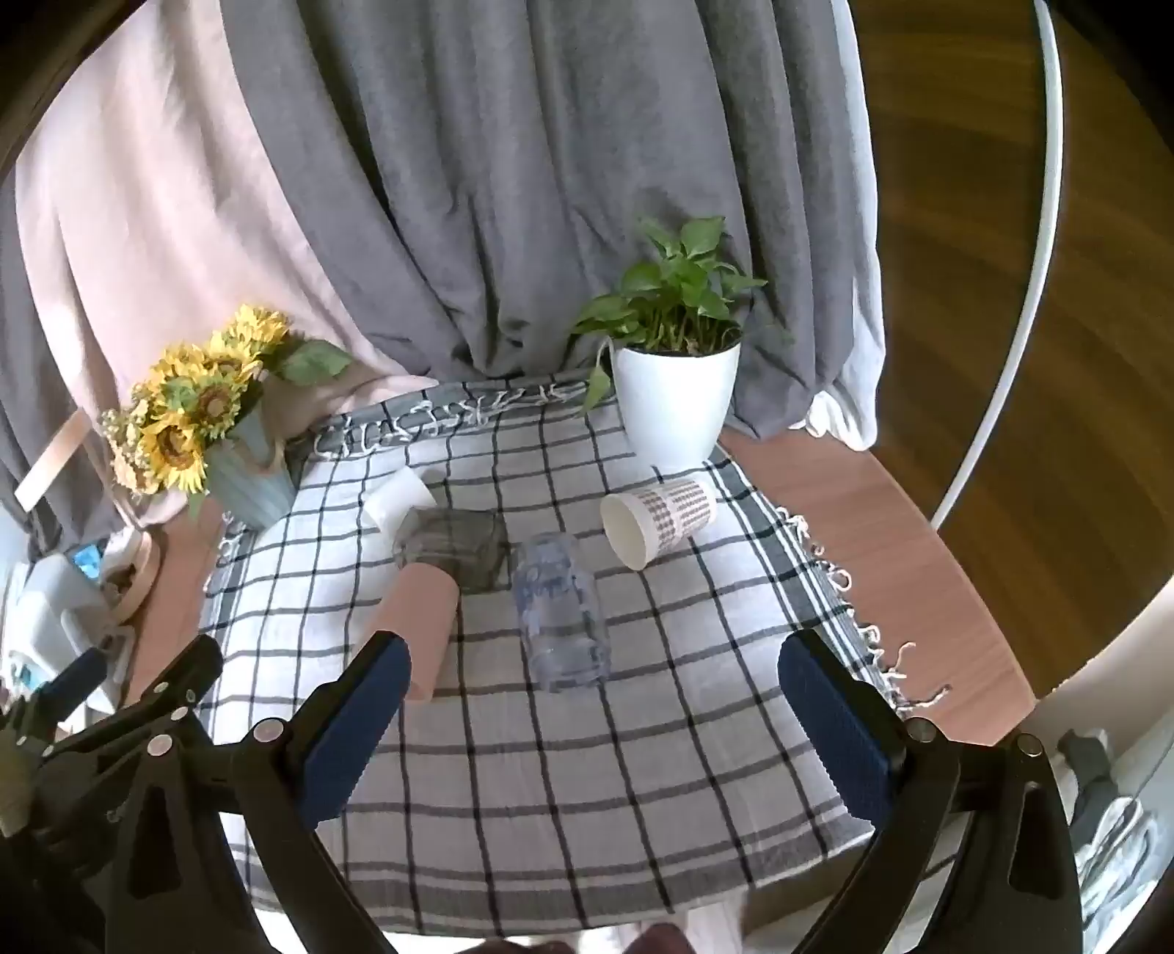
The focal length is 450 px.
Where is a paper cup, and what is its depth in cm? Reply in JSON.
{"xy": [659, 519], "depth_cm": 39.1}
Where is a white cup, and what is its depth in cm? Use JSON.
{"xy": [397, 500], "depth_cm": 43.6}
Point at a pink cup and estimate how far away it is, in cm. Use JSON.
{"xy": [420, 625], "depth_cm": 33.2}
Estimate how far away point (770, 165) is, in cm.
32.8
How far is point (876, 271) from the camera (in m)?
0.403
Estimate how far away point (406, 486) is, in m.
0.442
